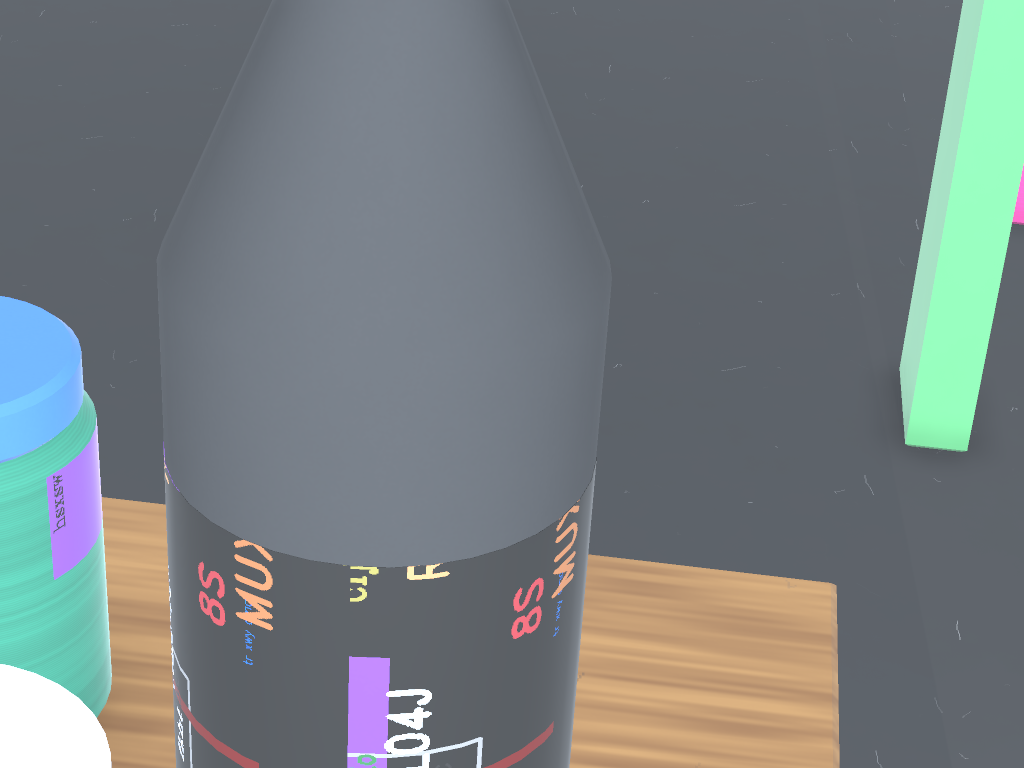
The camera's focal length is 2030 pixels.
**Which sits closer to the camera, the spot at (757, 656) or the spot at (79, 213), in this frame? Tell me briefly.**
The spot at (757, 656) sits closer.

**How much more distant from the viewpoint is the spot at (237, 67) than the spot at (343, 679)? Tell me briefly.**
The spot at (237, 67) sits 2.173 m further back.

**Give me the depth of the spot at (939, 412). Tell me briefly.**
Looks like 1.799 m.

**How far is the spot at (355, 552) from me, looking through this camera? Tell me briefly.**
Looks like 0.325 m.

